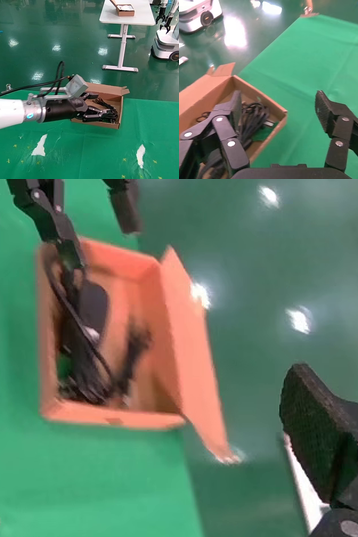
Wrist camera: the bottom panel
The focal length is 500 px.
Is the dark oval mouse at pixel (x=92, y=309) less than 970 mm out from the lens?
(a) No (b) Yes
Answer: b
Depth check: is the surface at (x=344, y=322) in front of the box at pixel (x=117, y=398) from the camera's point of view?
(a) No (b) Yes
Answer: a
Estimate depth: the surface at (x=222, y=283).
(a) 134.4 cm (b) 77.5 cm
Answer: b
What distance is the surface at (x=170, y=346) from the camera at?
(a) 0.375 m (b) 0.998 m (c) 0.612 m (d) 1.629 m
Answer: c
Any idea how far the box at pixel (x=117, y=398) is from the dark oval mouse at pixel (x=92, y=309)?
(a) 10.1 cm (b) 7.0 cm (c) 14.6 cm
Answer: a
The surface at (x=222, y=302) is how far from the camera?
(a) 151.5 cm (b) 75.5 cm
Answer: b
